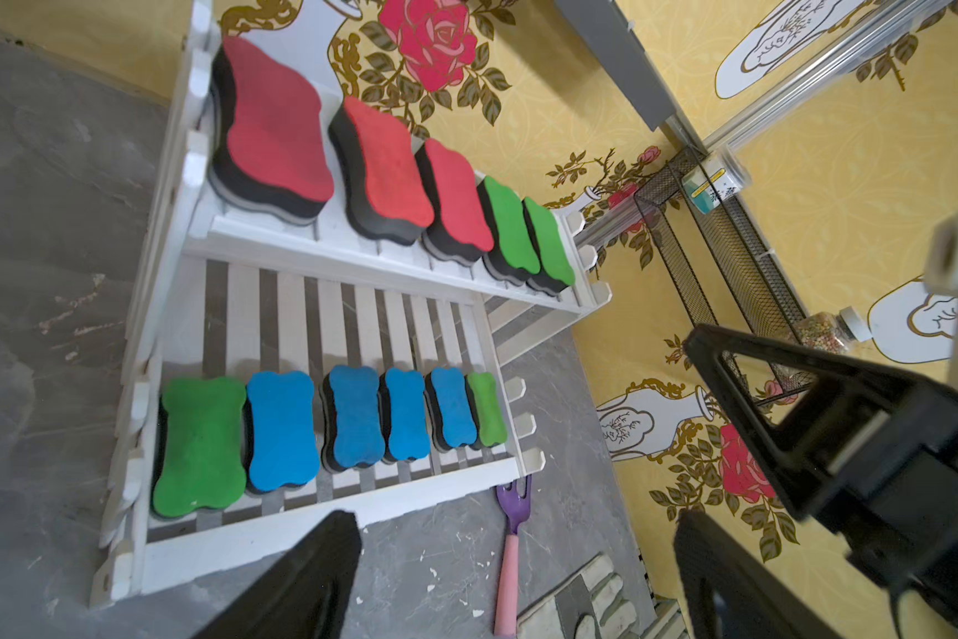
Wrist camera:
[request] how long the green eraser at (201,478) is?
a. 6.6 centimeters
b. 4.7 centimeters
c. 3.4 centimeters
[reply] a.
